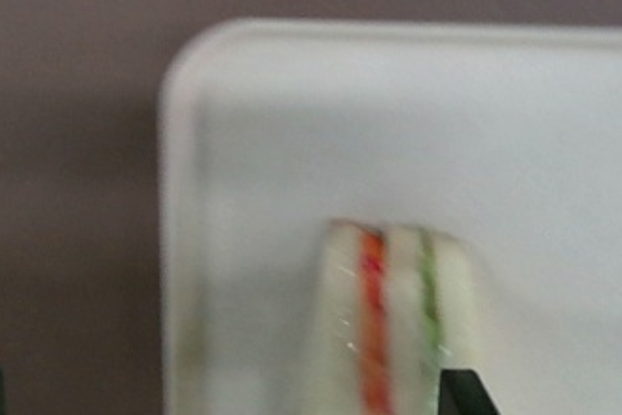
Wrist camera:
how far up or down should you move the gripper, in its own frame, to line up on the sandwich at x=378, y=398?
3.6 cm down

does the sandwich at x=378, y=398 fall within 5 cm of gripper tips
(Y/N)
N

